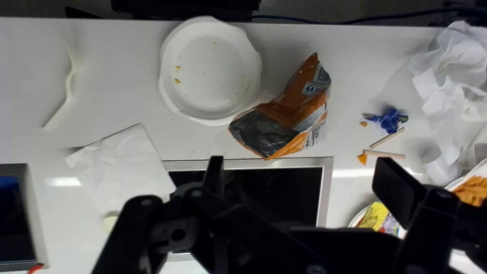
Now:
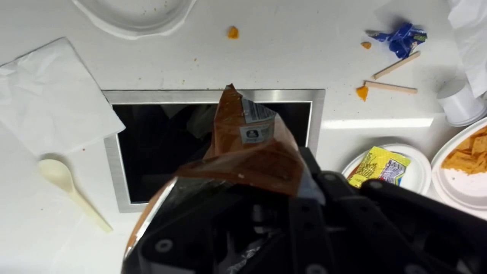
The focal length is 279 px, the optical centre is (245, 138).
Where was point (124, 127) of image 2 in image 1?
[175, 188]
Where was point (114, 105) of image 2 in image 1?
[170, 172]
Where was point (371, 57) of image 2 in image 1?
[367, 132]
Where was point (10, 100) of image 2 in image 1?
[91, 169]
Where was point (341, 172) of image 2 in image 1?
[348, 223]
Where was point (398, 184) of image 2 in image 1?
[398, 232]
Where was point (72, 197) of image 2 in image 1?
hidden
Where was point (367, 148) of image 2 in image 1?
[369, 203]
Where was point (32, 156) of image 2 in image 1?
[100, 214]
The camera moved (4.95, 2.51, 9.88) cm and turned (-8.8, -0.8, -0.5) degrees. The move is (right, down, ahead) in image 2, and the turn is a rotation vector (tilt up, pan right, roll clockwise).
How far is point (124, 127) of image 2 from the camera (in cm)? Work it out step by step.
Same point in image 1: (175, 188)
Lens distortion: small
Corrected for the turn = (175, 188) rotated by (8.8, 0.8, 0.5) degrees = (180, 144)
Disparity in x = 180 - 124 = 56 px
Pixels from centre = 180 - 245 = -65 px
Depth = (focal length × move right - pixels from centre × move ahead) / disparity = (279 × 4.95 - (-65) × 9.88) / 56 = (1381.05 - (-642.2)) / 56 = 2023.25 / 56 = 36.1 cm
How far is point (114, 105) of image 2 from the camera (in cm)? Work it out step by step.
Same point in image 1: (170, 172)
Lens distortion: small
Corrected for the turn = (170, 172) rotated by (8.8, 0.8, 0.5) degrees = (175, 128)
Disparity in x = 175 - 114 = 61 px
Pixels from centre = 175 - 245 = -70 px
Depth = (focal length × move right - pixels from centre × move ahead) / disparity = (279 × 4.95 - (-70) × 9.88) / 61 = (1381.05 - (-691.6)) / 61 = 2072.65 / 61 = 34.0 cm
